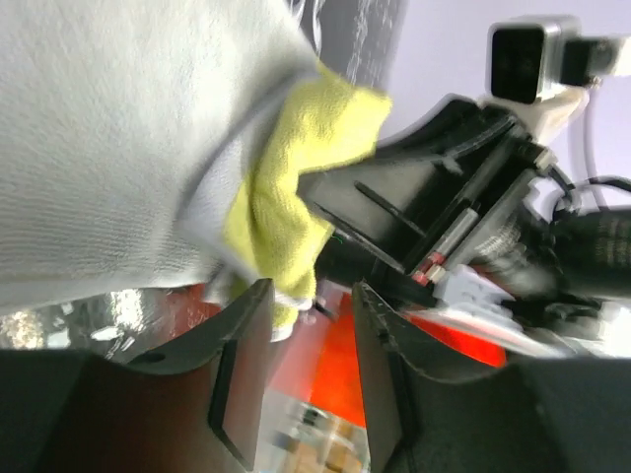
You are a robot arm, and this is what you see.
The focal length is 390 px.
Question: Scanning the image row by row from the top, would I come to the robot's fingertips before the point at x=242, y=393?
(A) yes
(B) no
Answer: A

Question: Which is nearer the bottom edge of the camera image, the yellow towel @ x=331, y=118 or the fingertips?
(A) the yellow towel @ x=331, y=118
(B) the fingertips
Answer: B

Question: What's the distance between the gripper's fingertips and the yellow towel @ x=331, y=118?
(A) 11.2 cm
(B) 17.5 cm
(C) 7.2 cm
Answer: C

